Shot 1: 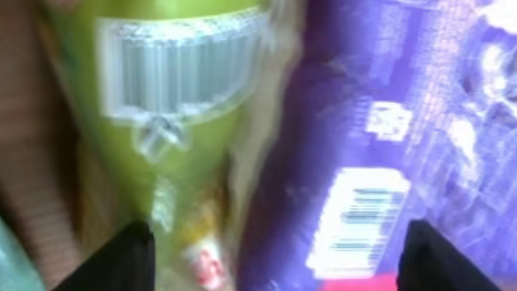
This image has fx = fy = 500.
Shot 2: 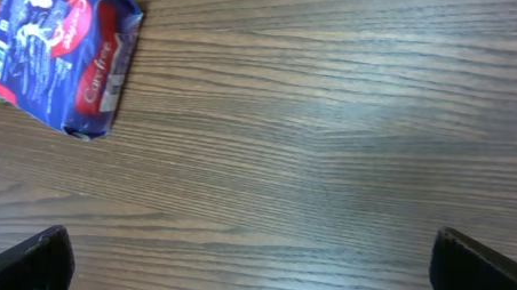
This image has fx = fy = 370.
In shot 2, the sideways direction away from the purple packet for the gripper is right.
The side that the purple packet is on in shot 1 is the right.
